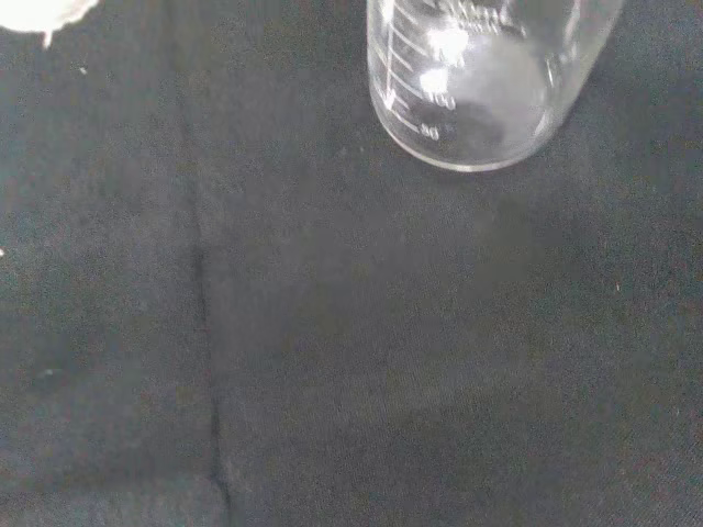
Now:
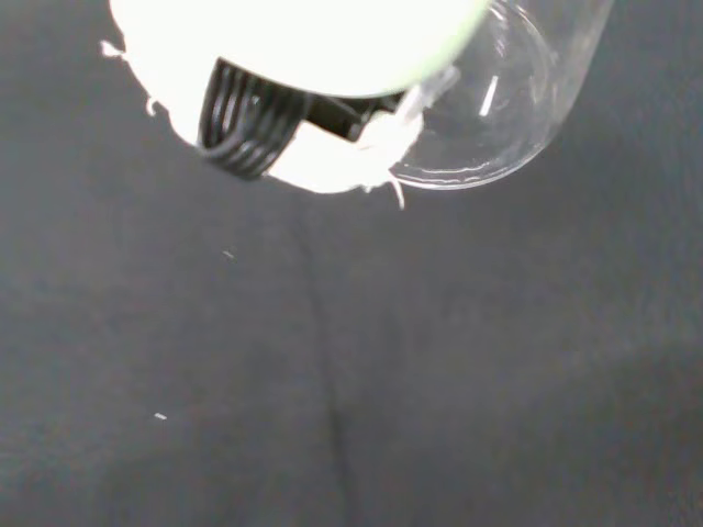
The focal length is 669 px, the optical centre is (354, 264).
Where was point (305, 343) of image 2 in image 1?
[172, 175]
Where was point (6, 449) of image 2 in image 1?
out of view
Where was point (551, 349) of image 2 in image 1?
[441, 187]
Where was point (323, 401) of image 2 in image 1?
[190, 239]
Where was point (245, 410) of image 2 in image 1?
[102, 247]
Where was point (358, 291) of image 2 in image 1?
[235, 117]
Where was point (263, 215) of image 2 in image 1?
[125, 22]
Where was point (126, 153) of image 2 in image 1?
out of view
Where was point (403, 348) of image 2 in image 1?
[282, 183]
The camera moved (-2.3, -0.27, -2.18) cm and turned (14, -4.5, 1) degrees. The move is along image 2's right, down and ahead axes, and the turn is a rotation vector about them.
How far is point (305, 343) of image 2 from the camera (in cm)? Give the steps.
Same point in image 1: (172, 175)
Lens distortion: small
With the camera's turn undone = (172, 175) rotated by (-14, 4.5, -1) degrees = (228, 342)
Shift in x = 228 - 305 = -77 px
Pixels from centre = 228 - 354 = -126 px
Depth = (focal length * move right - pixels from centre * move ahead) / shift = (669 * (-2.3) - (-126) * (-2.18)) / (-77) = (-1538.7 - 274.68) / (-77) = -1813.38 / (-77) = 23.6 cm
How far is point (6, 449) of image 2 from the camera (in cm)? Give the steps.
Same point in image 1: out of view, so can't triangulate
Depth: about 22.7 cm
